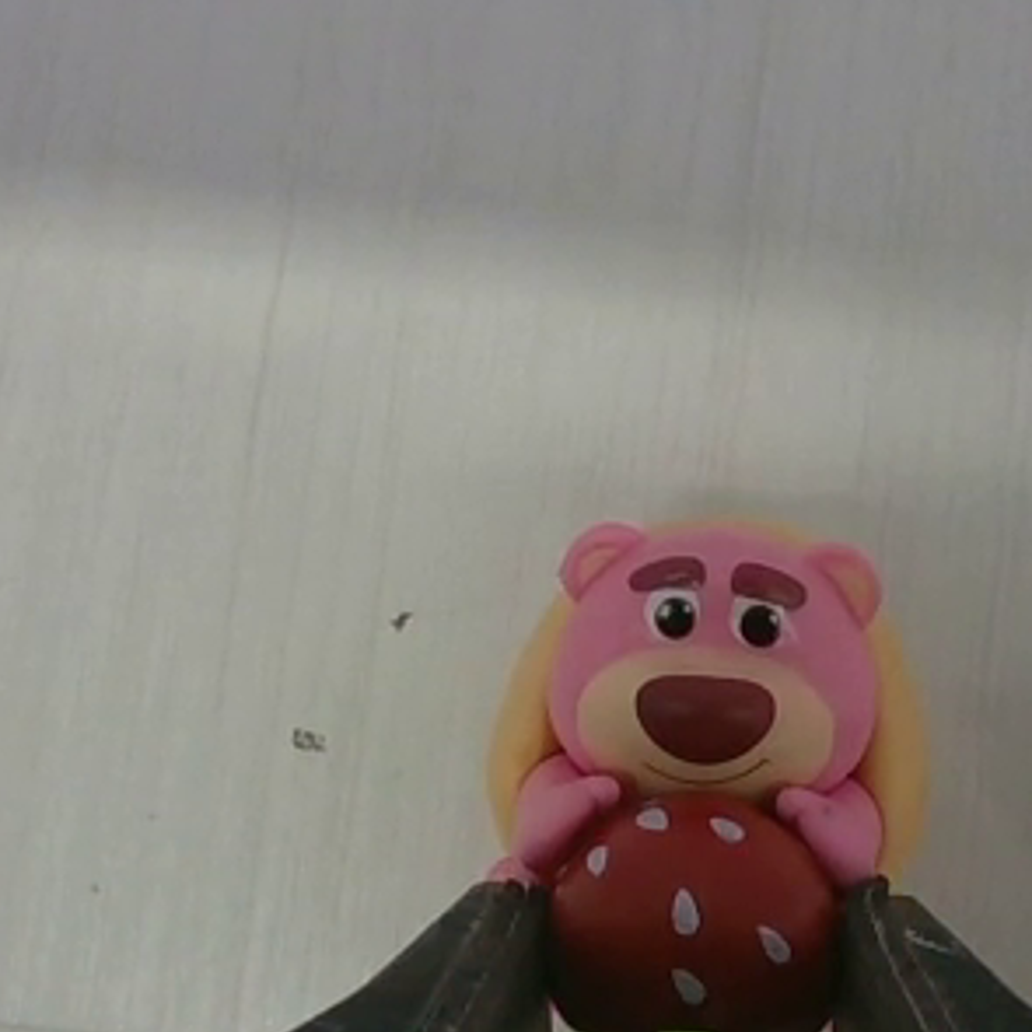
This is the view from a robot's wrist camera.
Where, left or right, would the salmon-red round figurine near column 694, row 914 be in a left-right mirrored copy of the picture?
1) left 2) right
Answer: 1
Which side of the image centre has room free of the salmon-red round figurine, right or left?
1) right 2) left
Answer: 2
